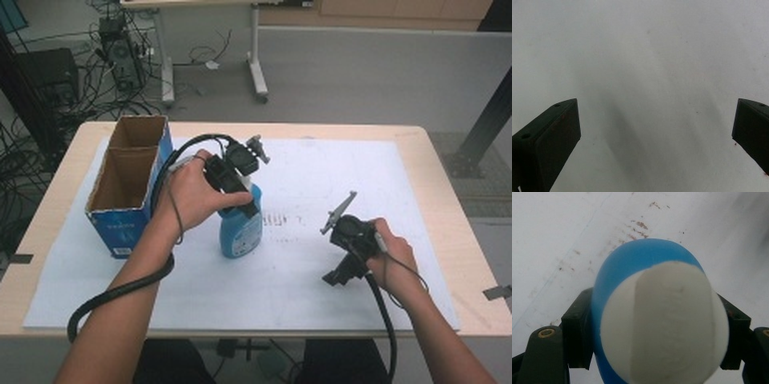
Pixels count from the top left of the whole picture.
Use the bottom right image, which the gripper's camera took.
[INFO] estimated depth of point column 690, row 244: 23.3 centimeters
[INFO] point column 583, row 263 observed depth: 22.6 centimeters
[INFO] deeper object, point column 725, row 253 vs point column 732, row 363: point column 725, row 253
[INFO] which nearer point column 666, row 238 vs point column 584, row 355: point column 584, row 355
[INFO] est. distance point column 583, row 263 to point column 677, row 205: 14.8 centimeters
